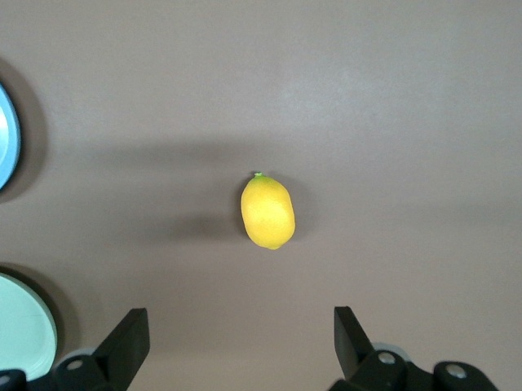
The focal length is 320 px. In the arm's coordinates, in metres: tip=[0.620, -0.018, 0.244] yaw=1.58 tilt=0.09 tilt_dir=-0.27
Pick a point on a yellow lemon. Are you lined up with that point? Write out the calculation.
Yellow lemon: pixel (267, 213)
Spot straight below the gripper: (255, 216)
Gap right in the image ≈ 0.012 m
Gap up in the image ≈ 0.004 m
Image right, in the arm's axes = (cos(yaw), sin(yaw)) = (cos(1.58), sin(1.58)) = (-0.009, 1.000)
Image up, in the arm's axes = (-sin(yaw), cos(yaw)) = (-1.000, -0.009)
Move = gap right × image right + gap up × image up = 0.012 × (-0.009, 1.000) + 0.004 × (-1.000, -0.009) = (-0.004, 0.012) m
Goal = tip + move = (0.620, -0.018) + (-0.004, 0.012) = (0.616, -0.006) m
Distance to move = √((-0.004)² + 0.012²) = 0.013 m
Lined up (within 0.02 m)? 0.013 < 0.02, so yes
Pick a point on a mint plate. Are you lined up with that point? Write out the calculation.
Mint plate: pixel (24, 334)
Spot straight below the gripper: (255, 216)
Gap right in the image ≈ -0.329 m
Gap up in the image ≈ -0.183 m
Image right, in the arm's axes = (cos(yaw), sin(yaw)) = (cos(1.58), sin(1.58)) = (-0.009, 1.000)
Image up, in the arm's axes = (-sin(yaw), cos(yaw)) = (-1.000, -0.009)
Move = gap right × image right + gap up × image up = -0.329 × (-0.009, 1.000) + (-0.183) × (-1.000, -0.009) = (0.186, -0.327) m
Goal = tip + move = (0.620, -0.018) + (0.186, -0.327) = (0.806, -0.345) m
Distance to move = √(0.186² + (-0.327)²) = 0.376 m
Lined up (within 0.02 m)? 0.376 ≥ 0.02, so no
